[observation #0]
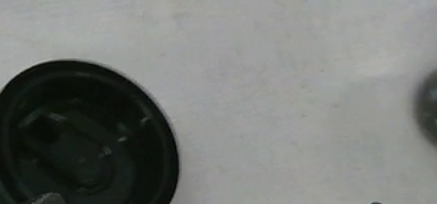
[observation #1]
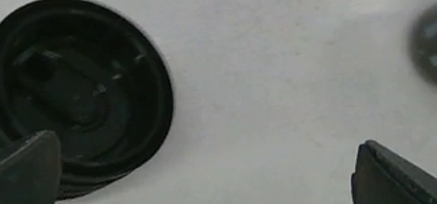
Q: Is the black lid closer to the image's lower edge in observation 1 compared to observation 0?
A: no
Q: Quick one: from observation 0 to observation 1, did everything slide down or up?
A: up
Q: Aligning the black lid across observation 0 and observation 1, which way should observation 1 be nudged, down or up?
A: down
